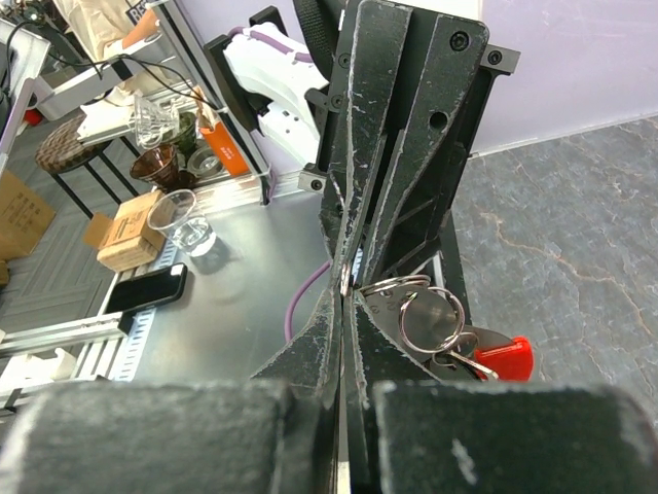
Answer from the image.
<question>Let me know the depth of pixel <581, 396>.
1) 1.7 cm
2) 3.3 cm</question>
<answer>2</answer>
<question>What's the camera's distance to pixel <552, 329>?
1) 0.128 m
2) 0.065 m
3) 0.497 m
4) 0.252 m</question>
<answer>3</answer>
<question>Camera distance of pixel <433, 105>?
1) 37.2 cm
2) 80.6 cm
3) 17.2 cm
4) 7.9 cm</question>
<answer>3</answer>
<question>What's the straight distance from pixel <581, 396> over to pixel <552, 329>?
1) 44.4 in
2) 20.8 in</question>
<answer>2</answer>
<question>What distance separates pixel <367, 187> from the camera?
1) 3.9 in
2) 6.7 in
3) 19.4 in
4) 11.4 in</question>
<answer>2</answer>
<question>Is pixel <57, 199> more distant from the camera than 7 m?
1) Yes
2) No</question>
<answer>2</answer>
